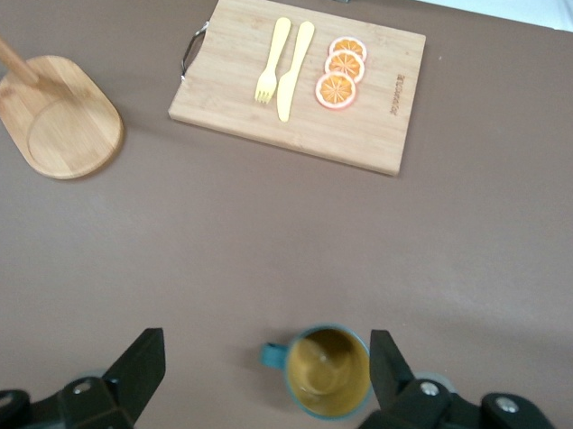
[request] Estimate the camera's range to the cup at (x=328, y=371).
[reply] 38.1 centimeters
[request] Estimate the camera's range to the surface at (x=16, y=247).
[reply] 44.6 centimeters
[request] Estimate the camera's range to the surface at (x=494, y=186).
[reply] 47.2 centimeters
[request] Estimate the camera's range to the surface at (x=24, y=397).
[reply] 10.4 centimeters
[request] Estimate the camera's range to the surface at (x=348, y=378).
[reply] 35.4 centimeters
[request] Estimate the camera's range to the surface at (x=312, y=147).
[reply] 47.4 centimeters
